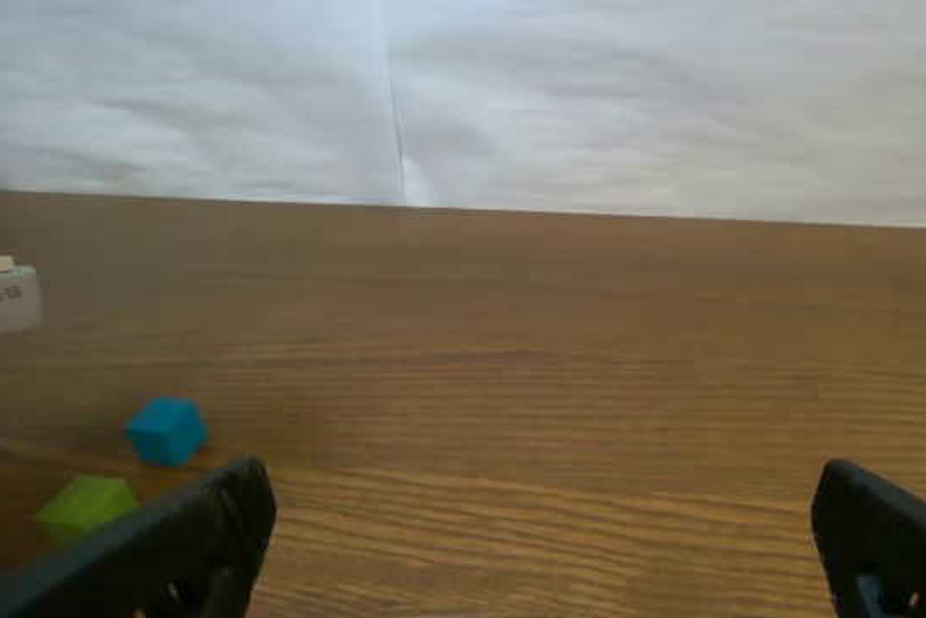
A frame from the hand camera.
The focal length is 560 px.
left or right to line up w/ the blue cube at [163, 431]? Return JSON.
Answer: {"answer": "left"}
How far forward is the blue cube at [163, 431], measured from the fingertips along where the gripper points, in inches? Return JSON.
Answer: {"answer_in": 6.7}
